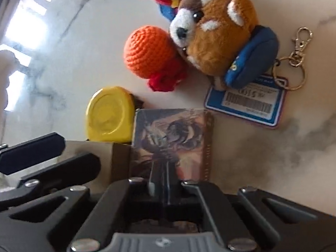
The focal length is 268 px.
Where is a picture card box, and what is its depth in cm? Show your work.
Position in the image: (173, 135)
Edge pixels: (132, 140), (210, 145)
Span in the image = sqrt((210 - 132)^2 + (145 - 140)^2) = 78 px
Physical span ≈ 5.9 cm
Distance = focal length * physical span / span in the image = 268 * 5.9 / 78 = 20.3 cm
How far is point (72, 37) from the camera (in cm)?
30.3
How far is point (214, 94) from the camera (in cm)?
20.7
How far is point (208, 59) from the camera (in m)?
0.170
